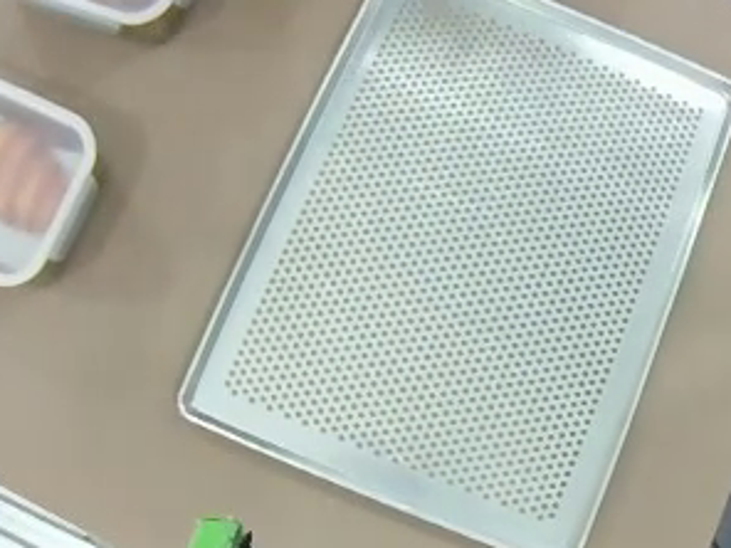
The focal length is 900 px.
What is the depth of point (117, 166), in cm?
64.0
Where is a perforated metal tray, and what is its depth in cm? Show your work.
Location: (433, 334)
Endpoints: (371, 495), (571, 11)
Apparent size = √((571 − 371)² + (495 − 11)²) = 524 px
Actual size ≈ 40.4 cm
Distance from the camera = focal length × actual size ÷ apparent size = 900 × 40.4 ÷ 524 = 69.4 cm
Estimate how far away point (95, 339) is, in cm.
61.6
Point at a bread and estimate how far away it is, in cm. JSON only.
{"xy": [3, 166], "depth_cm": 58.4}
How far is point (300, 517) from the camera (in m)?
0.612
